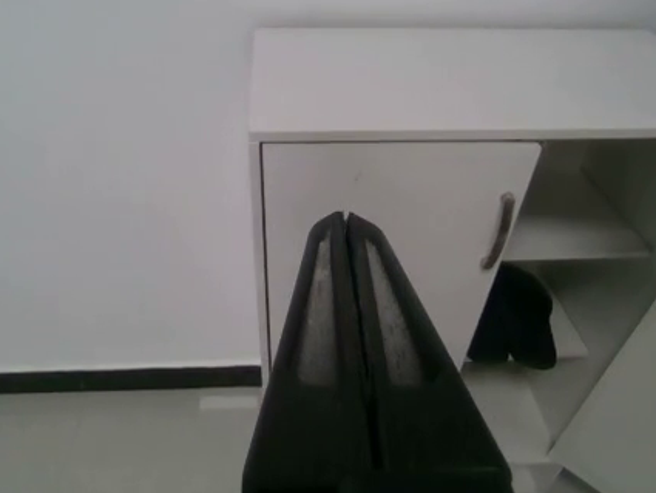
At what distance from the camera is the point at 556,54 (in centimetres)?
56.5

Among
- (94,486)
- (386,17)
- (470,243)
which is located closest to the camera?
(470,243)

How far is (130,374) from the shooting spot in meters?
0.98

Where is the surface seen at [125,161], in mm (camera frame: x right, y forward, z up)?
(-282, 697, 118)

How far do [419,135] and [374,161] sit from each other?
0.134 ft

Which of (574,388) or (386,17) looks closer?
(386,17)

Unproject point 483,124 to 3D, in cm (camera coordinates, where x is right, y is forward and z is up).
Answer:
(12.5, 41.9, 9.9)

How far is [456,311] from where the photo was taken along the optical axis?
55.7 centimetres

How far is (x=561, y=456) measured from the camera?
2.733ft

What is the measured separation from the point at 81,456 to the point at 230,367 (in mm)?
320

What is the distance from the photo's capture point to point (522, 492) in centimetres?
91.5

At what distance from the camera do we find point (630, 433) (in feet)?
2.36

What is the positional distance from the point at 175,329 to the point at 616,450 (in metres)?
0.74

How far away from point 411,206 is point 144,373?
0.74 m

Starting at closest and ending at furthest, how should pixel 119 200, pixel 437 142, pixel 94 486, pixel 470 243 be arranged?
pixel 437 142
pixel 470 243
pixel 119 200
pixel 94 486

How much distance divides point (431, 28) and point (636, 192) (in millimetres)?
329

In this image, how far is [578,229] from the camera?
64.4cm

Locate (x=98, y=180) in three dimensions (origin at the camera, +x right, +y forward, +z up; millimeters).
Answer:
(-328, 711, 95)

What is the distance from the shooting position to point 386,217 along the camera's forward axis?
0.46 m

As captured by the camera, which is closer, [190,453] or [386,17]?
[386,17]

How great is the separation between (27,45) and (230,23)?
0.24 meters

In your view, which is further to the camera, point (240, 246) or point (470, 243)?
point (240, 246)

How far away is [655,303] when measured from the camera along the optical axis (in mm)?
608
